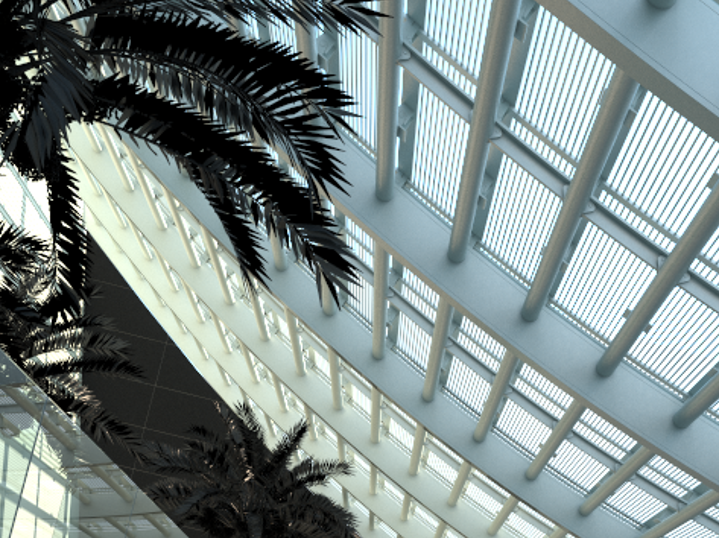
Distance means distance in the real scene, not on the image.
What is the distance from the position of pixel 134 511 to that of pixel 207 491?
50.7ft

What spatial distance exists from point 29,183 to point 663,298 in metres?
25.2

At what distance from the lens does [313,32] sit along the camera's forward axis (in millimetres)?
12513

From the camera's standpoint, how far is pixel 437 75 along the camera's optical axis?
37.5 feet

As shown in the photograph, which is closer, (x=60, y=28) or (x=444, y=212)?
(x=60, y=28)

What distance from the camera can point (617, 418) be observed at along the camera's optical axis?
1351 cm

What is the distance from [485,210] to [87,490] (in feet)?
19.8

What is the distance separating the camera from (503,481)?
19389 millimetres

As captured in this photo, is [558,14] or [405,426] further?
[405,426]

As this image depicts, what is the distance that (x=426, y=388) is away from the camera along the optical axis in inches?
752

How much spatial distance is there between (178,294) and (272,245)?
45.9ft

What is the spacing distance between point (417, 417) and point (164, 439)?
66.1 ft

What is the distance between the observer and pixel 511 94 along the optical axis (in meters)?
11.2

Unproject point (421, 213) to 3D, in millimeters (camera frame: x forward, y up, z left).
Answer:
(14194, 548, -647)

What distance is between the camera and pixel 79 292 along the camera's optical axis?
33.7 ft

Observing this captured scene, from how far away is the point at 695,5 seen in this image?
8.09m

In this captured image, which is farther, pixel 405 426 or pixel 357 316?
pixel 405 426

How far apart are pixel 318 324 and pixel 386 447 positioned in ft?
20.4

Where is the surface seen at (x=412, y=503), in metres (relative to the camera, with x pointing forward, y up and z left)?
(29.96, -5.18, -1.14)

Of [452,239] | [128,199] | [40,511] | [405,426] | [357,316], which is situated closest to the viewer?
[40,511]

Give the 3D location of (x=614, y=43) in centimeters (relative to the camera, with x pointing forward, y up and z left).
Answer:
(806, 126, -147)

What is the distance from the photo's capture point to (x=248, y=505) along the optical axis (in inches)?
1041

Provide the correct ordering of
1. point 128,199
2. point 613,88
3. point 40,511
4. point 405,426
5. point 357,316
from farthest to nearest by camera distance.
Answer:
1. point 128,199
2. point 405,426
3. point 357,316
4. point 613,88
5. point 40,511
